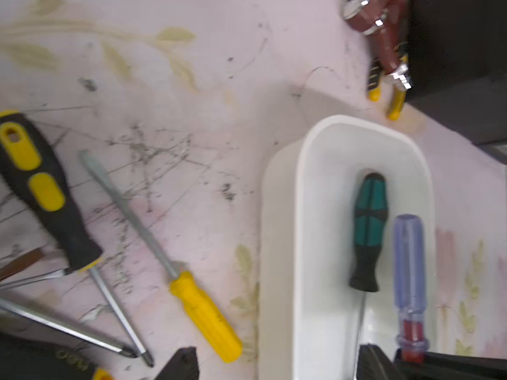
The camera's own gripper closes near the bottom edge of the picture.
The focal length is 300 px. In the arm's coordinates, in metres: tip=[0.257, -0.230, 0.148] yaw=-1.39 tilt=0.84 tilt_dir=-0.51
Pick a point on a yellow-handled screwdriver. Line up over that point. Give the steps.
Yellow-handled screwdriver: at (204, 316)
Where the gripper would land: (162, 298)
Error right in the picture ≈ 0.024 m
Error up in the picture ≈ -0.010 m
Picture right, in the arm's axes = (cos(yaw), sin(yaw)) = (cos(-1.39), sin(-1.39)) = (0.180, -0.984)
Picture up, in the arm's axes = (-sin(yaw), cos(yaw)) = (0.984, 0.180)
Move = error right × picture right + error up × picture up = 0.024 × (0.180, -0.984) + (-0.010) × (0.984, 0.180) = (-0.006, -0.025) m
Target = tip + move = (0.257, -0.230) + (-0.006, -0.025) = (0.251, -0.255) m
Distance to move = √((-0.006)² + (-0.025)²) = 0.026 m
Lined up to begin with (within 0.02 m)? 0.026 ≥ 0.02, so no
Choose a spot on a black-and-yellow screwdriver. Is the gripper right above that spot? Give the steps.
Black-and-yellow screwdriver: at (40, 183)
Where the gripper would land: (162, 298)
Error right in the picture ≈ -0.071 m
Error up in the picture ≈ 0.064 m
Picture right, in the arm's axes = (cos(yaw), sin(yaw)) = (cos(-1.39), sin(-1.39)) = (0.180, -0.984)
Picture up, in the arm's axes = (-sin(yaw), cos(yaw)) = (0.984, 0.180)
Move = error right × picture right + error up × picture up = -0.071 × (0.180, -0.984) + 0.064 × (0.984, 0.180) = (0.050, 0.081) m
Target = tip + move = (0.257, -0.230) + (0.050, 0.081) = (0.307, -0.149) m
Distance to move = √(0.050² + 0.081²) = 0.095 m
Lined up (within 0.02 m)? 0.095 ≥ 0.02, so no
